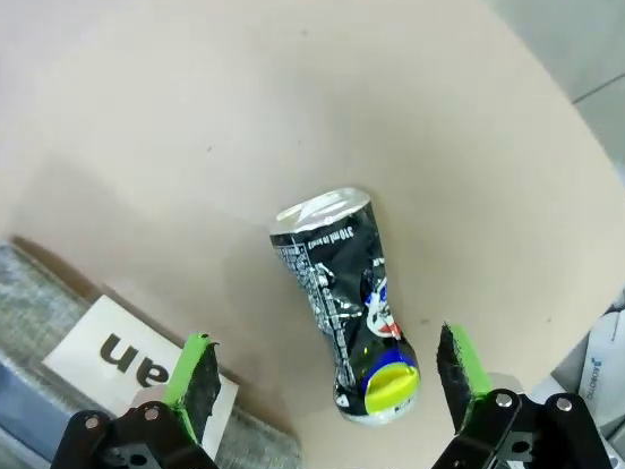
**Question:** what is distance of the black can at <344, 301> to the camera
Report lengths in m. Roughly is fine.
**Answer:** 0.21

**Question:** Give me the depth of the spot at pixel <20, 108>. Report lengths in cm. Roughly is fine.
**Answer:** 22

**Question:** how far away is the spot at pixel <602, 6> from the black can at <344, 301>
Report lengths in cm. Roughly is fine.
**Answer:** 139

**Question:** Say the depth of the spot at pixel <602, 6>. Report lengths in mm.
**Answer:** 930

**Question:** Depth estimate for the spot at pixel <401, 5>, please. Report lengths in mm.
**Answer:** 217

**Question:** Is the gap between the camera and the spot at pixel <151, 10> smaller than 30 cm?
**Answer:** yes

